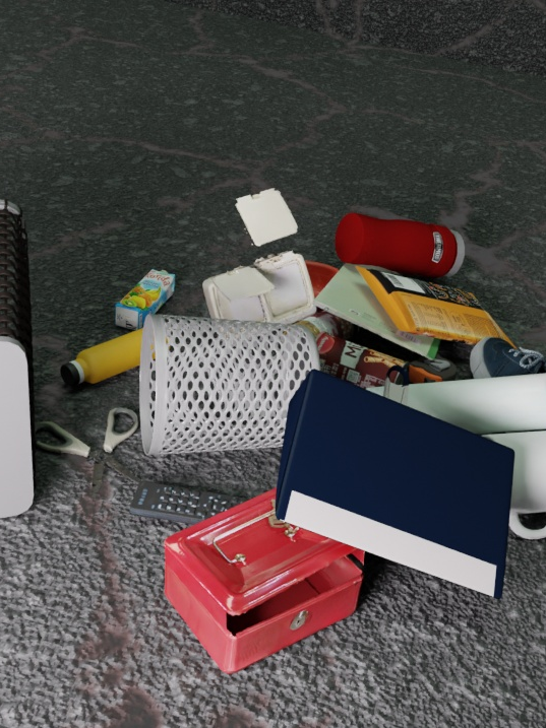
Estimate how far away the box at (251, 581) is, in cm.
87.6
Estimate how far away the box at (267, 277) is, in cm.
122.4
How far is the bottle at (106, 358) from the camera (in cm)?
117.4
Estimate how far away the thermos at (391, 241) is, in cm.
146.1
